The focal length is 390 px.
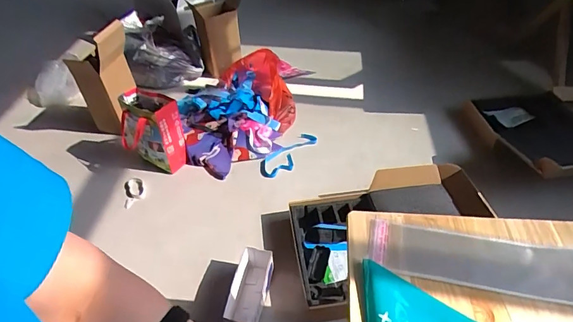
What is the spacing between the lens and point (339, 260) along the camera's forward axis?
3.823 feet

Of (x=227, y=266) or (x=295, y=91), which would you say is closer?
(x=227, y=266)

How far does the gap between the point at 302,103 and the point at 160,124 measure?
696 mm

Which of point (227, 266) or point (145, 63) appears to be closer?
point (227, 266)

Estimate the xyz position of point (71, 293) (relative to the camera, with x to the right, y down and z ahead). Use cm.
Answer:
(-16.2, 10.1, 29.5)

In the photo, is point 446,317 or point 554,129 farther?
point 554,129

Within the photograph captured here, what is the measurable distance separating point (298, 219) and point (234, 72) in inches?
30.06

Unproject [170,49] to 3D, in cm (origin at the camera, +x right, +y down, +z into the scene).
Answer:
(-57.2, -55.0, 192.2)

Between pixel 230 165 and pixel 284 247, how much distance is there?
0.399 m

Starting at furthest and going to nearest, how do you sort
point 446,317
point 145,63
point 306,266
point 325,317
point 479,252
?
point 145,63 → point 306,266 → point 325,317 → point 479,252 → point 446,317

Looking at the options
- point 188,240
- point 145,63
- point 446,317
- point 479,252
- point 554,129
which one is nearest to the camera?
point 446,317

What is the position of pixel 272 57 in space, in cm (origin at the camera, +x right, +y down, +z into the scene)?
(-6.0, -43.7, 163.6)

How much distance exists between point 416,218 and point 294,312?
1.946 ft

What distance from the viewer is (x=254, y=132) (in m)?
1.536

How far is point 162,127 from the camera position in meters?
1.321

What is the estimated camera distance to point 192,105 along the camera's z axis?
5.454ft

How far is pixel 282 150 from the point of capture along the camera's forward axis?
152.6 centimetres

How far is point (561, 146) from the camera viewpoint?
158.5cm

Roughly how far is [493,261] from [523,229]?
0.086 m

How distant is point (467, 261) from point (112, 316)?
48.6 cm

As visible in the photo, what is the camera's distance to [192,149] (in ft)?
5.081

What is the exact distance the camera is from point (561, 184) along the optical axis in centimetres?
122.1

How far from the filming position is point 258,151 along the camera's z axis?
151.4 cm
